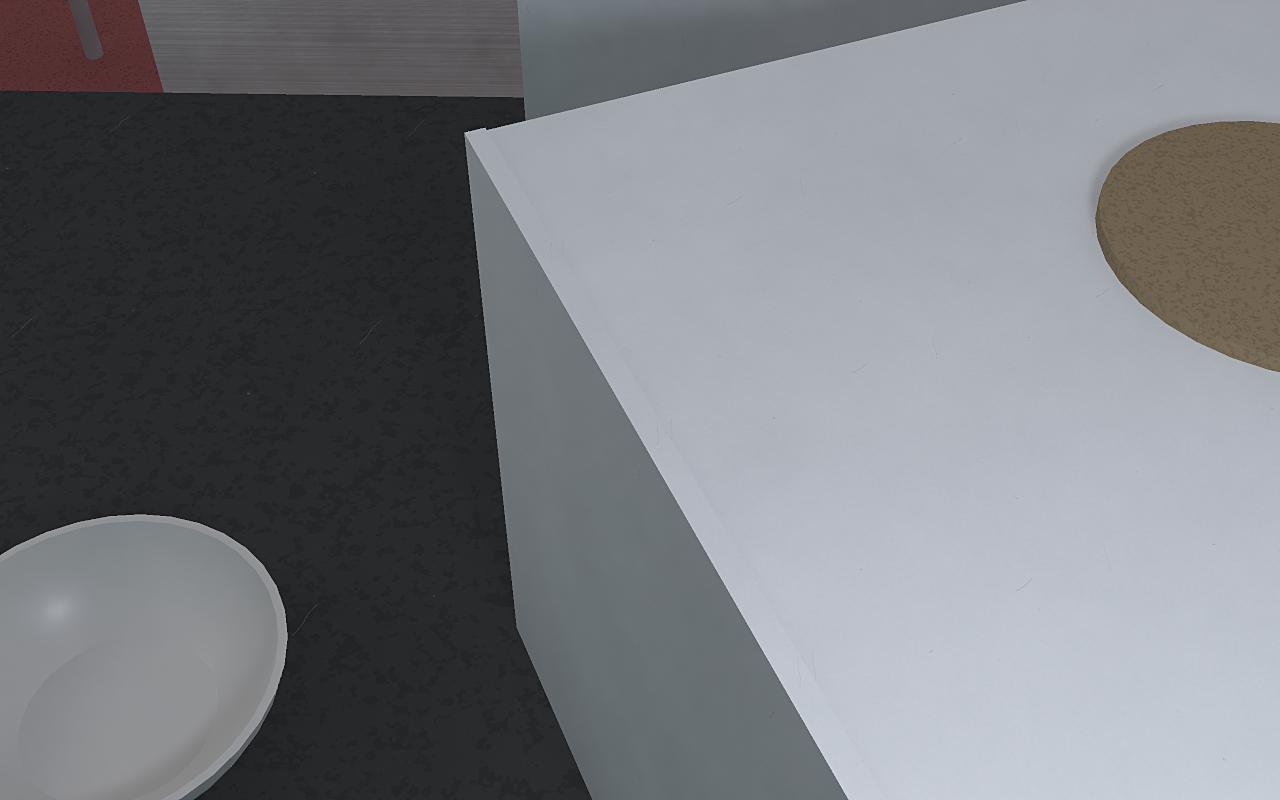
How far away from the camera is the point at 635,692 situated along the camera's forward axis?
1.184 ft

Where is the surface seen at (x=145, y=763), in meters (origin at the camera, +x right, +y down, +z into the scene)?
(-0.164, 0.120, 0.474)

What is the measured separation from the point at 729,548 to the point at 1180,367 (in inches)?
4.32

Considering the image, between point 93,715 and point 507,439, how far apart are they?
0.184 m

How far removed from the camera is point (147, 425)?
0.586 meters

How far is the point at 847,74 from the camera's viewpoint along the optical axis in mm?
381

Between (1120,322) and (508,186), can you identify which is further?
(508,186)

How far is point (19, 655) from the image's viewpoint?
1.623 ft

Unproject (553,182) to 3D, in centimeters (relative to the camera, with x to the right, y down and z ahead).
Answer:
(-2.1, -5.3, 34.9)

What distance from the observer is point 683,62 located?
0.536 metres

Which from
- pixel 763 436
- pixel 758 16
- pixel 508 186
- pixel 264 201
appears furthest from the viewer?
pixel 264 201

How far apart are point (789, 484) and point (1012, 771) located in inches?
2.78

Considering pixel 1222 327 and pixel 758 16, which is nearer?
pixel 1222 327

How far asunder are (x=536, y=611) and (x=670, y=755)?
13.0 cm

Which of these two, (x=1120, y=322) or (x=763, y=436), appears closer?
(x=763, y=436)

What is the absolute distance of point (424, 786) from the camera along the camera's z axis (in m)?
0.472

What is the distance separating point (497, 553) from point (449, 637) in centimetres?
4.1

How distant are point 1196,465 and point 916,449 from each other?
0.181 feet

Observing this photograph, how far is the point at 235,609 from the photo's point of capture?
499 mm

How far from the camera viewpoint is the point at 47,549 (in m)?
0.499

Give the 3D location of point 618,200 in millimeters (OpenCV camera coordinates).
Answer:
(-5, -48, 344)

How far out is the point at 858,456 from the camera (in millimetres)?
286

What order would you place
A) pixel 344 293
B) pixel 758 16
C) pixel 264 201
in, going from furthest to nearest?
pixel 264 201
pixel 344 293
pixel 758 16
